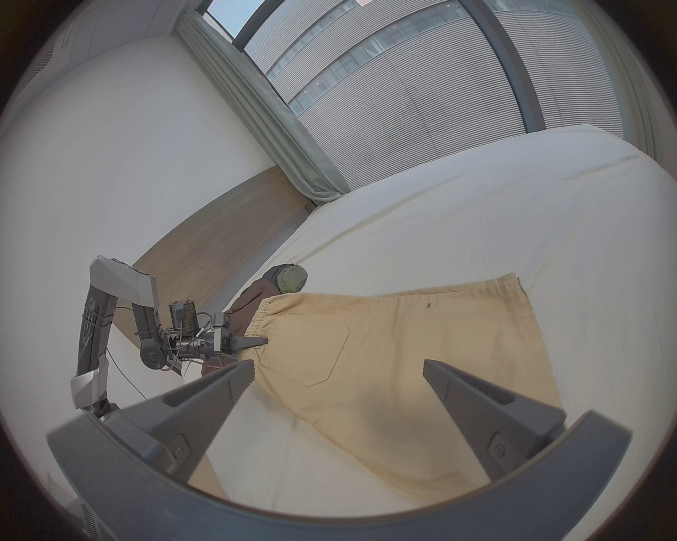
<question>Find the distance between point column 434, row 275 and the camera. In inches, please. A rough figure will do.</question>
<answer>Somewhere near 12 inches.</answer>
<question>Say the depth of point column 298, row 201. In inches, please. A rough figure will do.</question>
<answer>52 inches or so.</answer>
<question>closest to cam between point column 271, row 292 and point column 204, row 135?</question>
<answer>Point column 271, row 292 sits closer.</answer>
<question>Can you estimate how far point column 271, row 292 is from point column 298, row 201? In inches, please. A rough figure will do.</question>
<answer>Approximately 38 inches.</answer>
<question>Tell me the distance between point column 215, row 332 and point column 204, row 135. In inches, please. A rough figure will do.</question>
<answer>Around 53 inches, point to point.</answer>
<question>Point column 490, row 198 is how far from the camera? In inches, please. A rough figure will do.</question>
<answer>14 inches.</answer>
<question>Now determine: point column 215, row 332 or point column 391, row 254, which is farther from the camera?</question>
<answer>That's point column 391, row 254.</answer>
